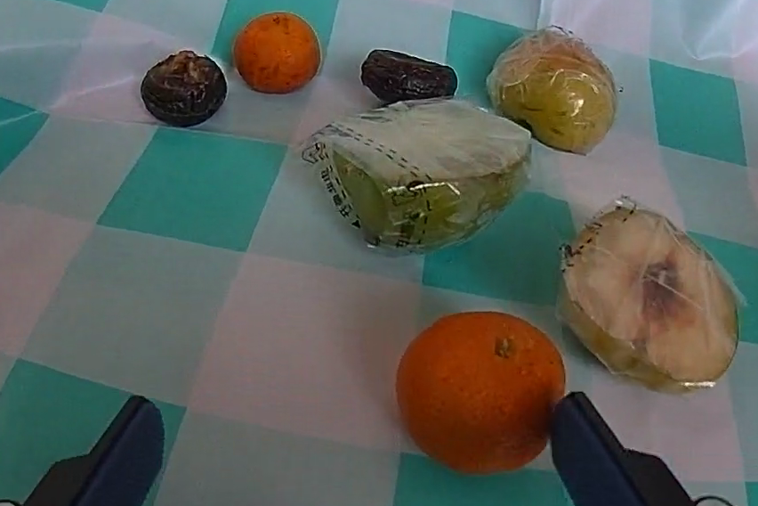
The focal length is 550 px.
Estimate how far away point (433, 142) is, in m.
0.163
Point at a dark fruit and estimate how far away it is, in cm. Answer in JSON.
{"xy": [185, 87], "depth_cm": 20.9}
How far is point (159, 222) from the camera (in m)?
0.183
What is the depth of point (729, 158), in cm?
24.0
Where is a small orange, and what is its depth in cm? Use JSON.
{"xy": [482, 377], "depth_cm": 12.0}
